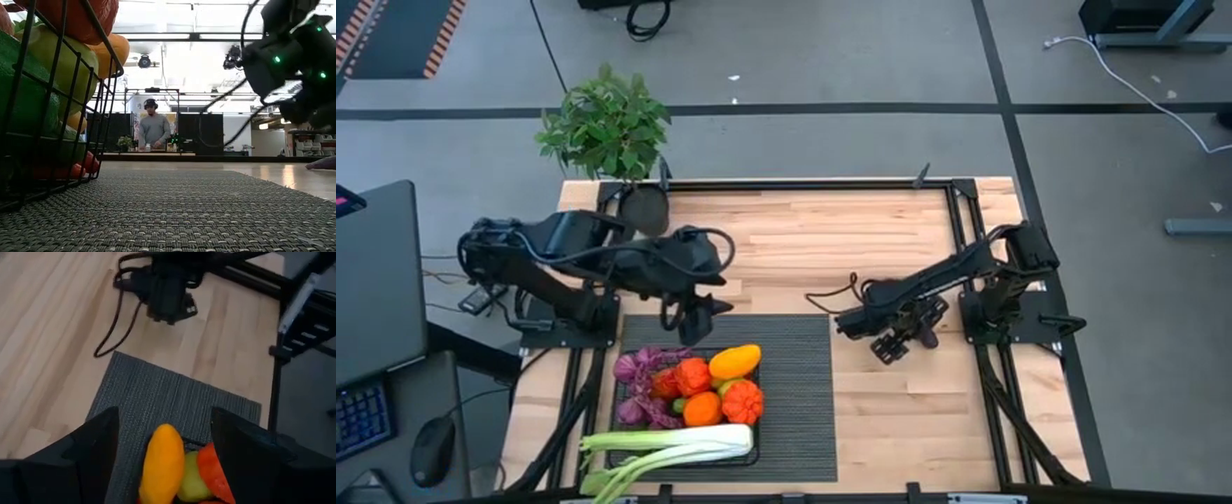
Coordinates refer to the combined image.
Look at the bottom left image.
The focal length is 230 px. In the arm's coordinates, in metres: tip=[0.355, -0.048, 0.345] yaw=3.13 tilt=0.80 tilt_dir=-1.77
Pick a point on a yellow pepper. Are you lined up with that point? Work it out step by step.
Yellow pepper: pixel (161, 462)
Where the gripper would land if lowered vertically: (117, 468)
Gap right in the image ≈ 0.044 m
Gap up in the image ≈ -0.001 m
Image right, in the arm's axes = (cos(yaw), sin(yaw)) = (cos(3.13), sin(3.13)) = (-1.000, 0.012)
Image up, in the arm's axes = (-sin(yaw), cos(yaw)) = (-0.012, -1.000)
Move = gap right × image right + gap up × image up = 0.044 × (-1.000, 0.012) + (-0.001) × (-0.012, -1.000) = (-0.044, 0.002) m
Goal = tip + move = (0.355, -0.048) + (-0.044, 0.002) = (0.311, -0.046) m
Distance to move = √((-0.044)² + 0.002²) = 0.044 m
Lined up (within 0.02 m)? 0.044 ≥ 0.02, so no
